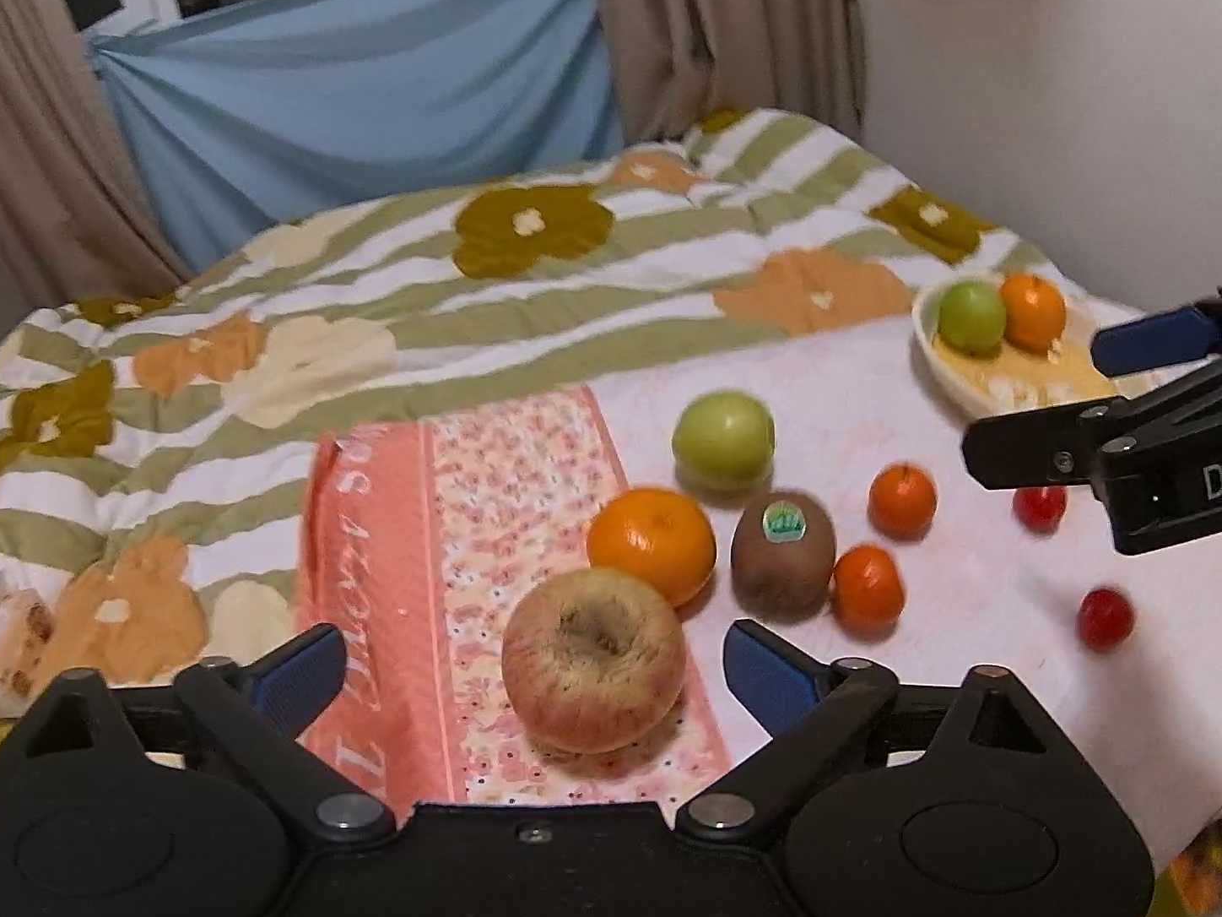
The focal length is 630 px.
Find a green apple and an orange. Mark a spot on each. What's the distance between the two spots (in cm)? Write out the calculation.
Green apple: pixel (727, 436), depth ≈ 30.8 cm
Orange: pixel (652, 534), depth ≈ 27.4 cm
Gap in the image plane ≈ 6.5 cm
Depth gap = 30.8 - 27.4 = 3.4 cm
Distance = √(gap in the image plane² + depth gap²) = √(6.5² + 3.4²) = 7.3 cm
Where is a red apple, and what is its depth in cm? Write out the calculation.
Position in the image: (596, 648)
Edge pixels: (501, 660), (685, 660)
Span in the image = 685 - 501 = 184 px
True span ≈ 6.9 cm
Depth = focal length · true span / span in the image = 630 · 6.9 / 184 = 23.6 cm
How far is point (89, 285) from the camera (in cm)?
118.5
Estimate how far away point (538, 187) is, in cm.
100.4
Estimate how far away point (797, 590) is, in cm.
25.8
